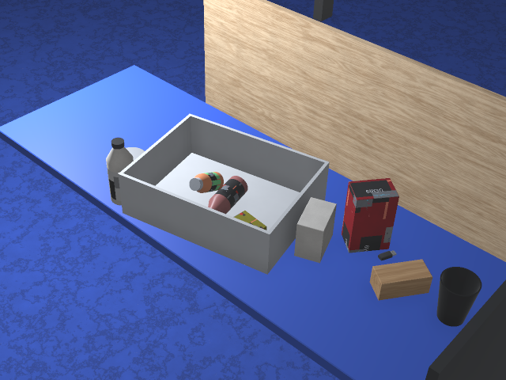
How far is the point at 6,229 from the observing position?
2.647m

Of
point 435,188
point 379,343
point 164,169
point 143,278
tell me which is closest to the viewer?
point 379,343

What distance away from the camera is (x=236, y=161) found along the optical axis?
6.156 ft

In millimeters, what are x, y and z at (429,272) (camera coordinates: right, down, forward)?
(379, 177, 1547)

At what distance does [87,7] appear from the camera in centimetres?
410.6

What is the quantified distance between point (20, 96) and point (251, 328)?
173.2 cm

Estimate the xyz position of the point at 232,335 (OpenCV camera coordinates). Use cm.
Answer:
(-6.4, 46.1, 229.3)

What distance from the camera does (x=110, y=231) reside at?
2655 mm

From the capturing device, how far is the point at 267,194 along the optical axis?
5.951ft

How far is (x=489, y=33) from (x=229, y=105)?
203.8cm

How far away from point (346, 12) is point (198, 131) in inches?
99.09

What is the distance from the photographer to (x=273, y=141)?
199.9 cm

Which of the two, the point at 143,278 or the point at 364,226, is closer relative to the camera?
the point at 364,226

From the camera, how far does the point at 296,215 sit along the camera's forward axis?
5.384ft

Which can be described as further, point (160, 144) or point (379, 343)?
point (160, 144)

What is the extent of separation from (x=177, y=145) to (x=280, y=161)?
273mm

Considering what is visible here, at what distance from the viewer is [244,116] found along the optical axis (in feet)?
8.436
